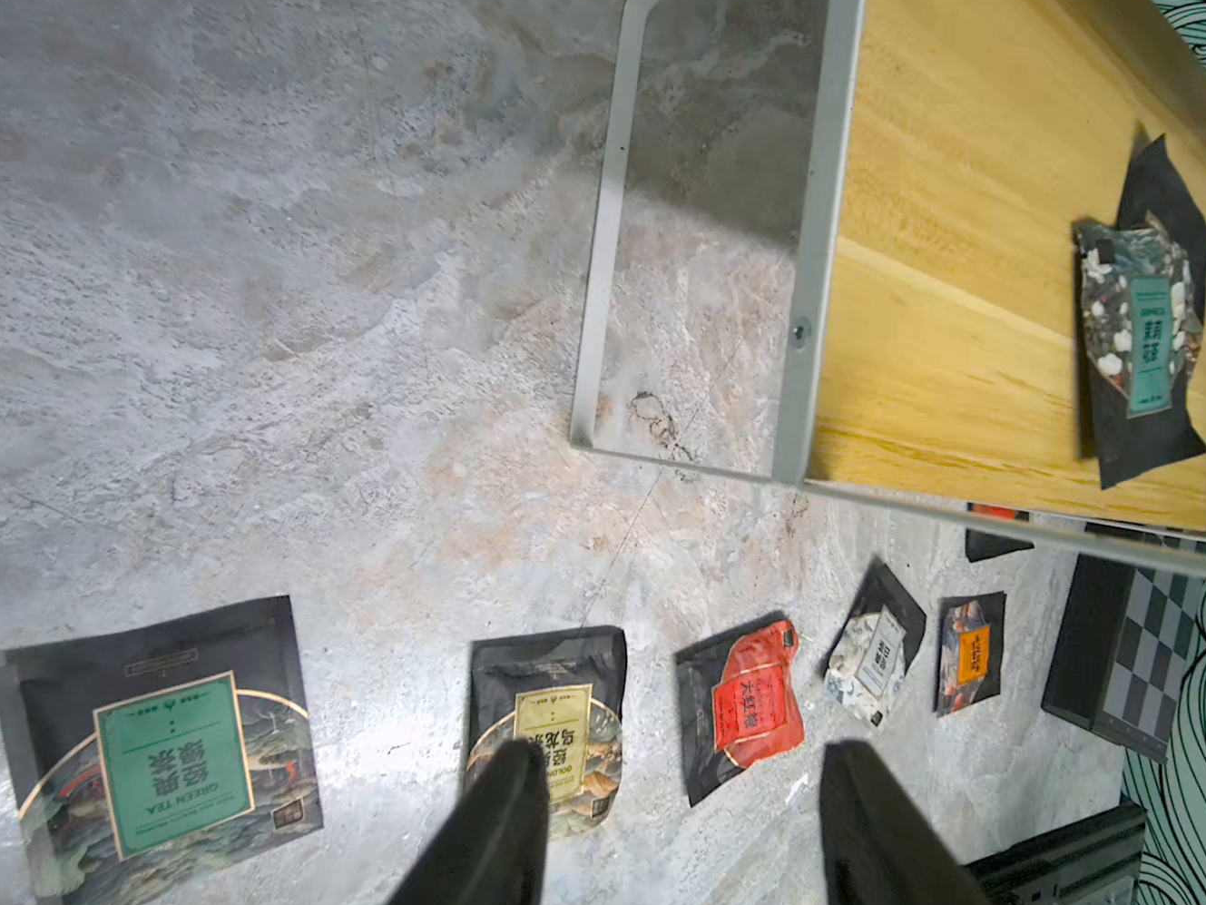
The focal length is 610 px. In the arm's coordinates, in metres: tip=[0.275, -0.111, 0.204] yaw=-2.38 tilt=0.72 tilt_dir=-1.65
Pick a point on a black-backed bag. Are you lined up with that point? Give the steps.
Black-backed bag: at (1162, 191)
Spot straight below the gripper: (433, 547)
Gap right in the picture ~ 0.249 m
Gap up in the picture ~ 0.136 m
Picture right, in the arm's axes = (cos(yaw), sin(yaw)) = (cos(-2.38), sin(-2.38)) = (-0.724, -0.690)
Picture up, in the arm's axes = (-sin(yaw), cos(yaw)) = (0.690, -0.724)
Move = gap right * picture right + gap up * picture up = 0.249 * (-0.724, -0.690) + 0.136 * (0.690, -0.724) = (-0.086, -0.270) m
Goal = tip + move = (0.275, -0.111) + (-0.086, -0.270) = (0.189, -0.381) m
Distance to move = sqrt((-0.086)**2 + (-0.270)**2) = 0.283 m
Lined up (within 0.02 m)? 0.283 >= 0.02, so no
